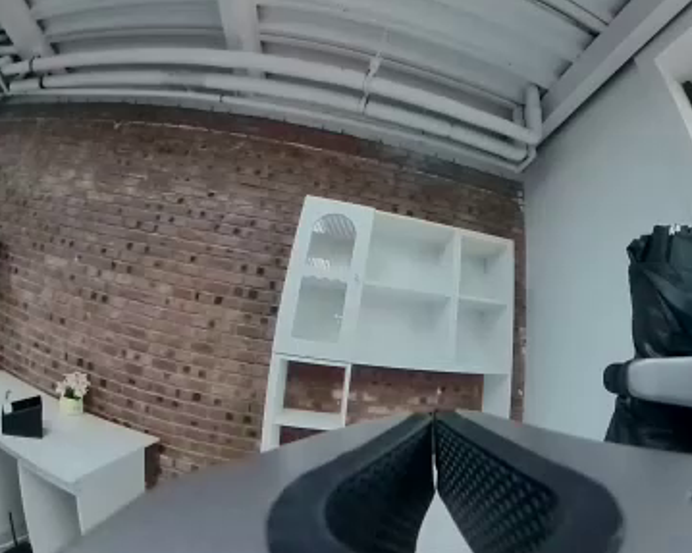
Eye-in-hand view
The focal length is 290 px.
The real-world distance between the umbrella at (683, 305) and the spot at (430, 243) is approximately 1.33 m.
The actual distance between the spot at (637, 93) and the spot at (263, 16) is close to 2.05 m.
distance from the spot at (403, 160) to the spot at (642, 280) is roughly 1.70 m
The distance from the camera to the umbrella at (683, 305) is 0.10 m.
The depth of the spot at (382, 178) is 1.63 m.
